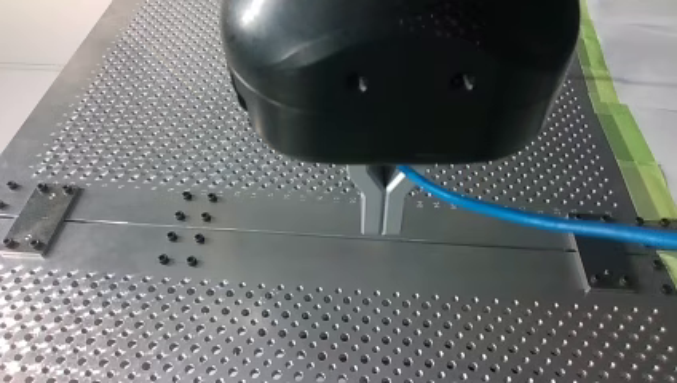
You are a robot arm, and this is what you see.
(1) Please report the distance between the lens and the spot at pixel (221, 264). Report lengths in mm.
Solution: 518 mm
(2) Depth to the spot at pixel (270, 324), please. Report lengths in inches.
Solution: 18.6 in
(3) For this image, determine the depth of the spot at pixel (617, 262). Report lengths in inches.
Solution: 20.5 in
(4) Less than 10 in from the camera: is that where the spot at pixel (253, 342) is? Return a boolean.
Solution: false
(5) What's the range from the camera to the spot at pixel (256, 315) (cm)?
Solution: 48.0 cm
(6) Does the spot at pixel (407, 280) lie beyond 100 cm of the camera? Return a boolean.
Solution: false
